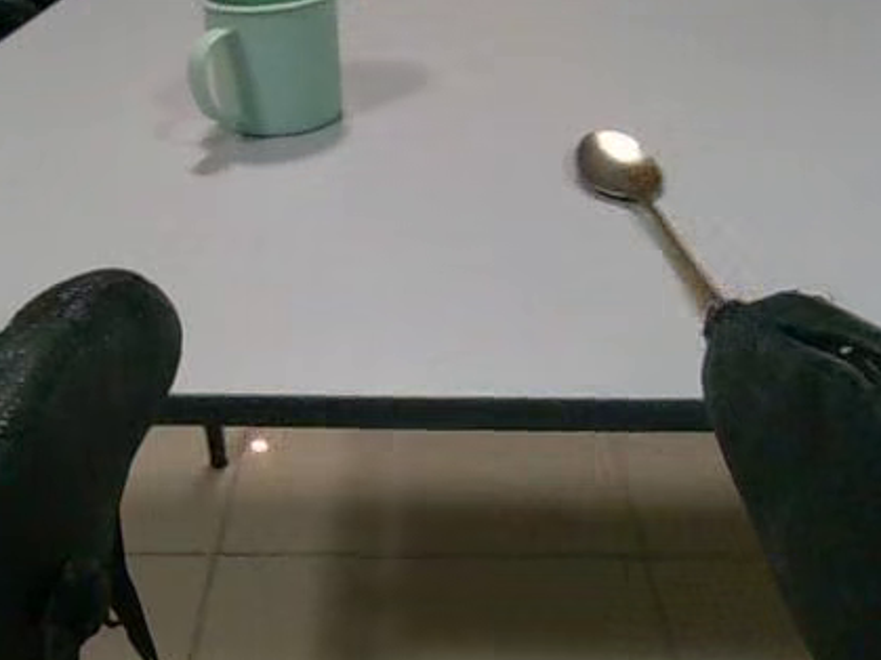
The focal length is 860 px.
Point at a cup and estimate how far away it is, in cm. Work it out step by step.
Pixel: (263, 72)
Edge pixels: (193, 58), (338, 51)
Size in pixels = √((338 − 193)² + (58 − 51)²) = 145 px
Physical size ≈ 8.4 cm
Depth = focal length × physical size ÷ size in pixels = 860 × 8.4 ÷ 145 = 49.8 cm
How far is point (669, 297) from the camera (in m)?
0.35
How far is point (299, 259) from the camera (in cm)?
39.6
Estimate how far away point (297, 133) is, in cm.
51.1
